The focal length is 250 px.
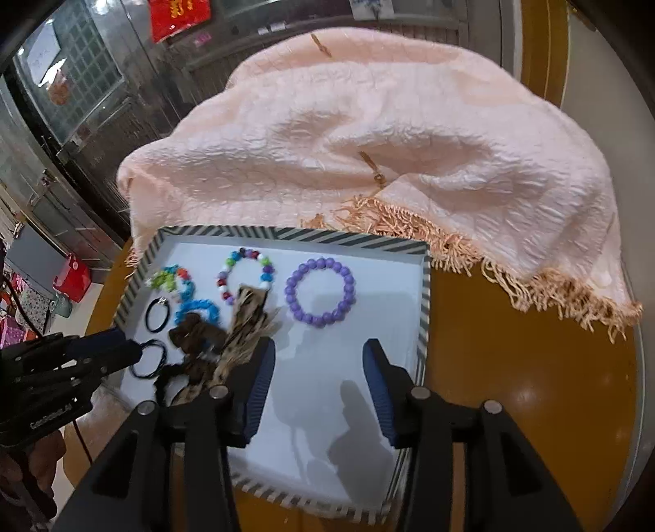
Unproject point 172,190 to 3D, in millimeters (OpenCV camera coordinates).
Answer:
(-229, -143, 333)

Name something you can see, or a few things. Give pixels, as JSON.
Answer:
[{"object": "purple bracelet", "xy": [321, 296]}]

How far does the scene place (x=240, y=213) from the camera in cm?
31.9

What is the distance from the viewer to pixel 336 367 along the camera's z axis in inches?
7.81

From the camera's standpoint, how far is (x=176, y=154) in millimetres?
262

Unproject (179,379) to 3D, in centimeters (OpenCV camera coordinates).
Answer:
(-14.2, 10.3, 21.8)

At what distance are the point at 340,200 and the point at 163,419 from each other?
0.281 metres

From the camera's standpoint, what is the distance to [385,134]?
206 mm

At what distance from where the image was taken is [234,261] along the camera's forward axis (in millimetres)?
272

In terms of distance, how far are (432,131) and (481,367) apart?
0.682ft

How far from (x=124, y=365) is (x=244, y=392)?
0.423 ft

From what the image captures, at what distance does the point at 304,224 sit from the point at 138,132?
2.434 ft

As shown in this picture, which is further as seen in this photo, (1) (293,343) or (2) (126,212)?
(2) (126,212)

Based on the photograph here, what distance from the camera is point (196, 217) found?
341mm

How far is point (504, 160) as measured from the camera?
0.460 ft

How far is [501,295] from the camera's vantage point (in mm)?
196

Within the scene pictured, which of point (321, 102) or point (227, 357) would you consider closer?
point (227, 357)

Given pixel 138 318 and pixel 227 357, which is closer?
pixel 227 357
